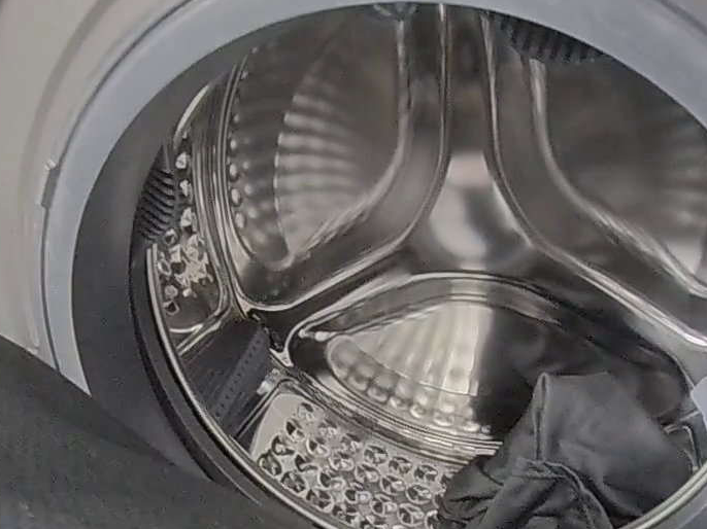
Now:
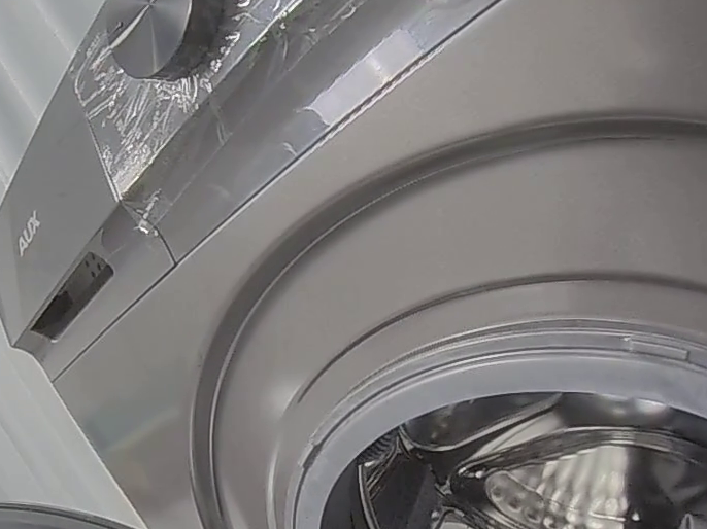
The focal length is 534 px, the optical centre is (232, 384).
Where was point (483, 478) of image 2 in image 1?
[323, 341]
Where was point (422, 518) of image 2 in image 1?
[249, 378]
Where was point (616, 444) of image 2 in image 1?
[469, 300]
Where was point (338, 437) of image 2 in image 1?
[78, 148]
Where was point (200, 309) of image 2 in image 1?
out of view
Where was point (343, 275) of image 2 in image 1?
out of view
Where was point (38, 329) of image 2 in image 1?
out of view
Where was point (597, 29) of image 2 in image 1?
out of view
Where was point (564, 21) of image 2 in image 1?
out of view
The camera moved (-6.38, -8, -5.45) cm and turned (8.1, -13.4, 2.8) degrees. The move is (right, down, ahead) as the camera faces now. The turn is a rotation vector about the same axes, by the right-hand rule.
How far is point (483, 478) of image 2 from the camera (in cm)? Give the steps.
Match in image 1: (323, 341)
Lens distortion: too large to triangulate
Depth by eye ≈ 56.3 cm
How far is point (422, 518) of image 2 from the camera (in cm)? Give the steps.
Match in image 1: (249, 378)
Lens distortion: too large to triangulate
Depth by eye ≈ 53.7 cm
